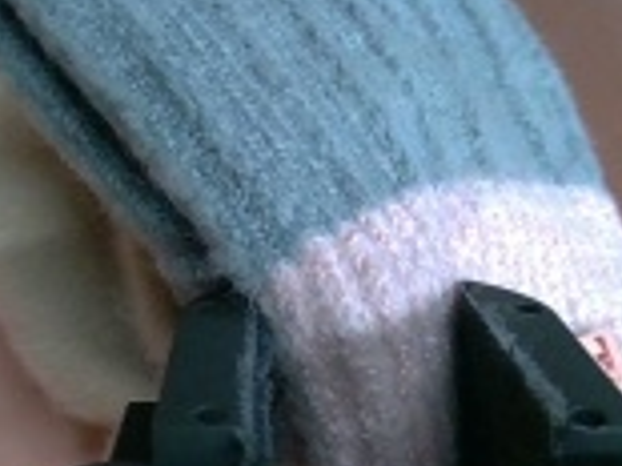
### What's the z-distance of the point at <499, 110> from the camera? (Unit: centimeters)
11.8 centimeters

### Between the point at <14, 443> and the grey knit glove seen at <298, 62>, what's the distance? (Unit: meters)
0.101 meters

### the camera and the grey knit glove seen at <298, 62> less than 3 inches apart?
No

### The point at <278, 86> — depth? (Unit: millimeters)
100 millimeters

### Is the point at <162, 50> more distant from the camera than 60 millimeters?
Yes

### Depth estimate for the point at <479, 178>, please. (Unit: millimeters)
105 millimeters

